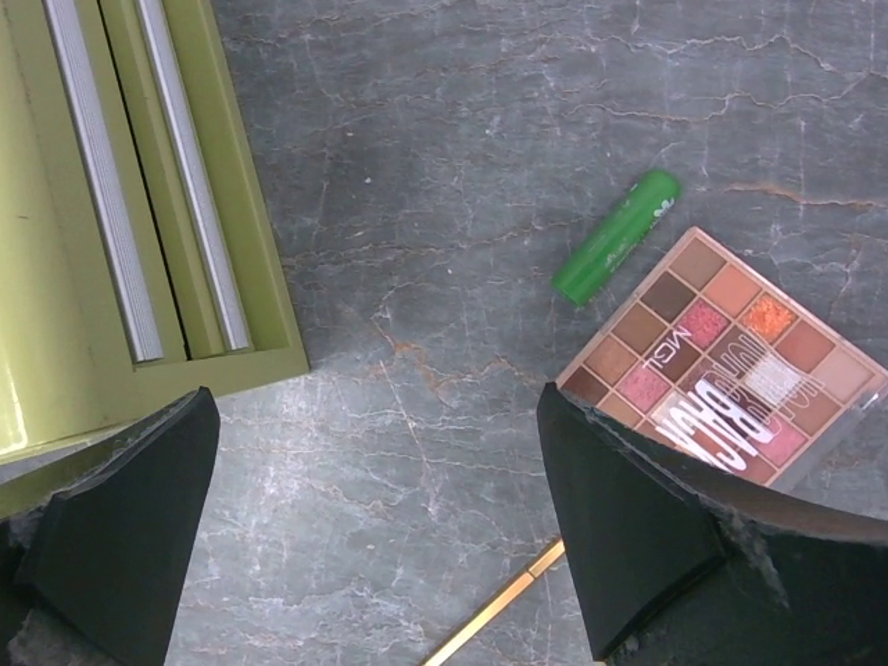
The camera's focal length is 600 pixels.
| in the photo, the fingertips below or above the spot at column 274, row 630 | above |
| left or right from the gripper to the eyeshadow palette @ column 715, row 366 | right |
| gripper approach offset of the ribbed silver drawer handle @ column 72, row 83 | 9.0 cm |
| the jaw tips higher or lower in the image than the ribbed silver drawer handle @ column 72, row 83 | lower |
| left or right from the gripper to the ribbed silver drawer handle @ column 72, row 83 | left |
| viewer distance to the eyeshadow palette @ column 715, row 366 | 26.8 cm |
